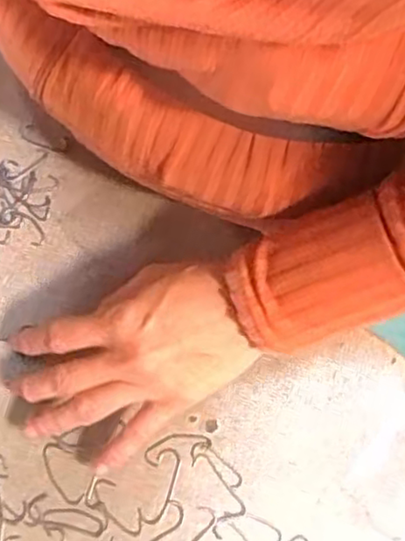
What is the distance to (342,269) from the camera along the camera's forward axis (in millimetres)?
317

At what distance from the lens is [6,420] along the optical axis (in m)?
0.388

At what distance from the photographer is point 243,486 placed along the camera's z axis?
15.12 inches

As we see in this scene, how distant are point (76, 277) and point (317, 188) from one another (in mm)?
163

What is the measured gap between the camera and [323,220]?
0.332 metres

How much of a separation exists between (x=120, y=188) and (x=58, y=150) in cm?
5.1

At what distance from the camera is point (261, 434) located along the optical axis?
0.393 meters

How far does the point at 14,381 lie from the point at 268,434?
0.503 ft

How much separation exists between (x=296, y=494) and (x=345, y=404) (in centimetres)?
6.0

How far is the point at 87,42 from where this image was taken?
327mm

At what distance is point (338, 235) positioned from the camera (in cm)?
32.2

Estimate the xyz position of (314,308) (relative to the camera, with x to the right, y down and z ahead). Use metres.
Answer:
(0.055, 0.019, 0.328)

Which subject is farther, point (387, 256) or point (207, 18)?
point (387, 256)

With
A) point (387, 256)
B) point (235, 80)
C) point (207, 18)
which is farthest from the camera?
point (387, 256)

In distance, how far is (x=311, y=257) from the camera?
1.064 feet

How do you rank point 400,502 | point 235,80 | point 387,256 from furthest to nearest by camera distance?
point 400,502
point 387,256
point 235,80

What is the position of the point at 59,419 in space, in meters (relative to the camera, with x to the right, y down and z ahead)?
(-0.078, 0.082, 0.358)

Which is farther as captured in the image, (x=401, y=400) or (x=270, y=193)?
(x=401, y=400)

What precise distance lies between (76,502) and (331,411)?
0.159 meters

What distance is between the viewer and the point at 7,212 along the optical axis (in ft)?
1.395

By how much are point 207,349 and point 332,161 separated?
11.7 cm

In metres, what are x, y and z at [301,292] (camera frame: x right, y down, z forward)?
(0.048, 0.011, 0.326)

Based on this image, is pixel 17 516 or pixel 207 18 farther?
pixel 17 516
